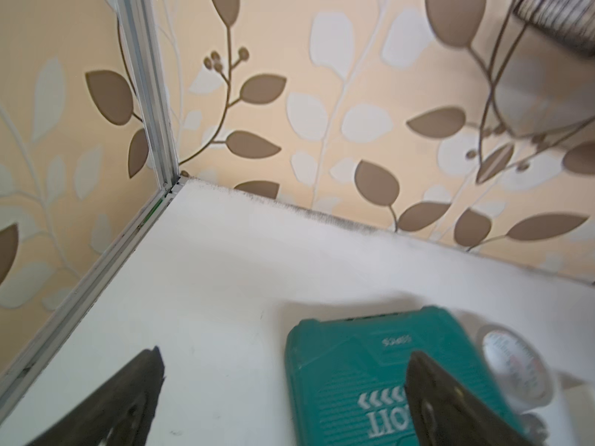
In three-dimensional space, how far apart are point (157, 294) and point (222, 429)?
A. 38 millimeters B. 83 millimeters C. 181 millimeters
C. 181 millimeters
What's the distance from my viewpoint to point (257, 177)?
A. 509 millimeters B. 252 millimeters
A. 509 millimeters
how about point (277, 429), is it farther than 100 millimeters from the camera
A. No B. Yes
B. Yes
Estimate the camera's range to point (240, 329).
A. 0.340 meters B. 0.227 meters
A. 0.340 meters
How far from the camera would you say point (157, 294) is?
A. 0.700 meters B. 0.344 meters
B. 0.344 meters
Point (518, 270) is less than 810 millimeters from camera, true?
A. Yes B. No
A. Yes
